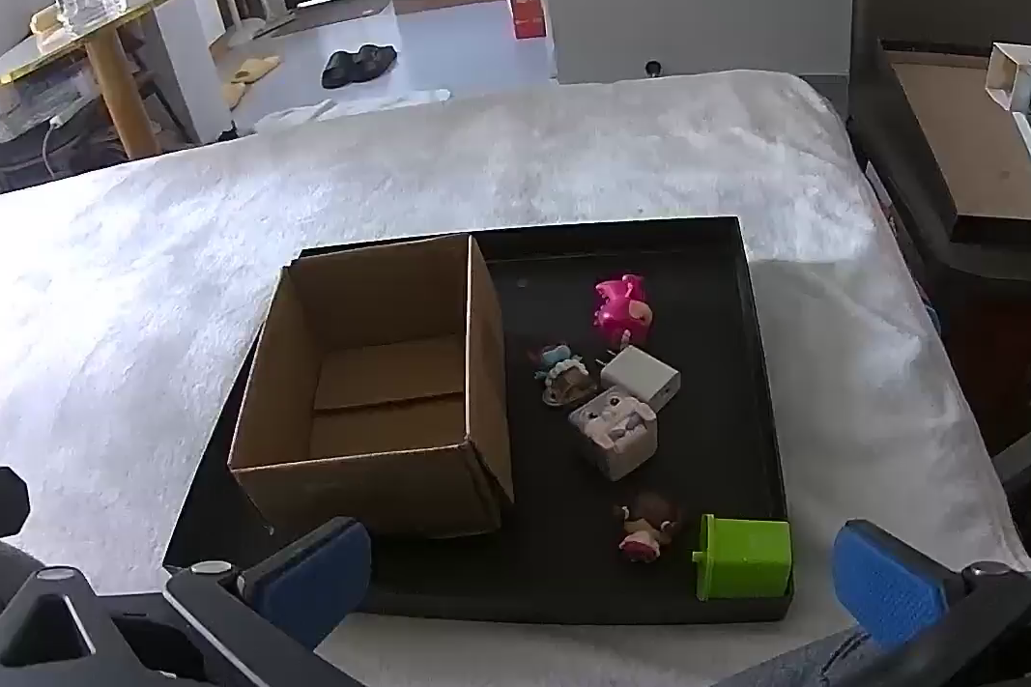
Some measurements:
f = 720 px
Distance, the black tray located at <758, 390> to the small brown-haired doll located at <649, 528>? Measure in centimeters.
It's about 14 cm.
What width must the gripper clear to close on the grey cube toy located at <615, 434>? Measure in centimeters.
Just about 5 cm.
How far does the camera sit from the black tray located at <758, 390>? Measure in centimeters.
Around 49 cm.
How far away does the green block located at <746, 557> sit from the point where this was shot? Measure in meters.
That's 0.37 m.
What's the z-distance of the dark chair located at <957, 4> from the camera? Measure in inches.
33 in.
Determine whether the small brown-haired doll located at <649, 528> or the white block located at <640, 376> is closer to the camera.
It looks like the small brown-haired doll is nearer.
